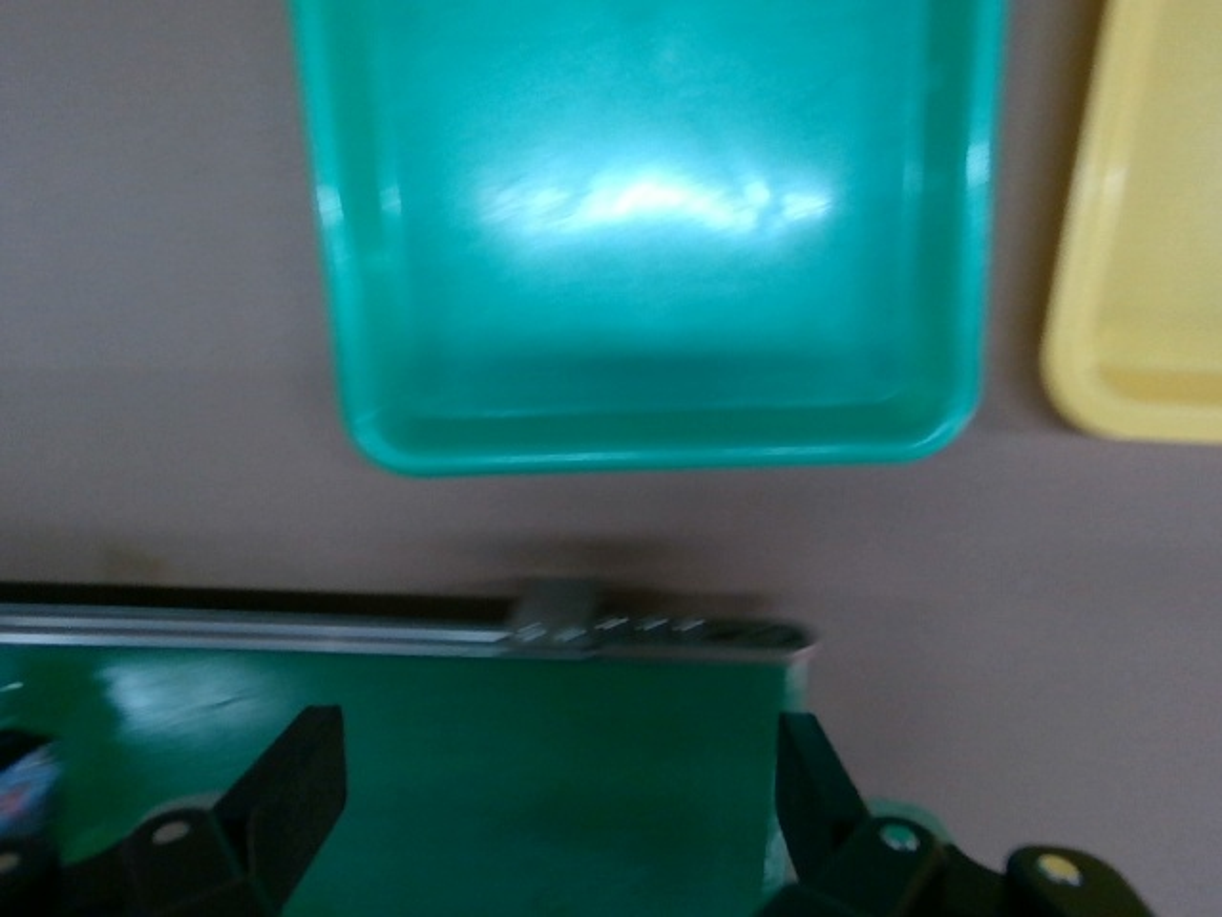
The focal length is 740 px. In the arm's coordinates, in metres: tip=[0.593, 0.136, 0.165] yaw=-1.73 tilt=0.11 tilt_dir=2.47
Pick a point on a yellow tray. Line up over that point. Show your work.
Yellow tray: pixel (1135, 325)
Going straight down, the gripper lands at: (607, 517)
Error right in the picture ≈ 0.217 m
Error up in the picture ≈ 0.083 m
Picture right, in the arm's axes = (cos(yaw), sin(yaw)) = (cos(-1.73), sin(-1.73)) = (-0.159, -0.987)
Picture up, in the arm's axes = (-sin(yaw), cos(yaw)) = (0.987, -0.159)
Move = error right · picture right + error up · picture up = 0.217 · (-0.159, -0.987) + 0.083 · (0.987, -0.159) = (0.047, -0.227) m
Goal = tip + move = (0.593, 0.136) + (0.047, -0.227) = (0.640, -0.091) m
Length of the move = √(0.047² + (-0.227)²) = 0.232 m
Lined up already (within 0.02 m)? 0.232 ≥ 0.02, so no
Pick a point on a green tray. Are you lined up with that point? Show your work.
Green tray: pixel (638, 234)
Going straight down, the gripper lands at: (607, 517)
Error right in the picture ≈ 0.014 m
Error up in the picture ≈ 0.121 m
Picture right, in the arm's axes = (cos(yaw), sin(yaw)) = (cos(-1.73), sin(-1.73)) = (-0.159, -0.987)
Picture up, in the arm's axes = (-sin(yaw), cos(yaw)) = (0.987, -0.159)
Move = error right · picture right + error up · picture up = 0.014 · (-0.159, -0.987) + 0.121 · (0.987, -0.159) = (0.117, -0.033) m
Goal = tip + move = (0.593, 0.136) + (0.117, -0.033) = (0.710, 0.103) m
Length of the move = √(0.117² + (-0.033)²) = 0.122 m
Lined up (within 0.02 m)? 0.122 ≥ 0.02, so no
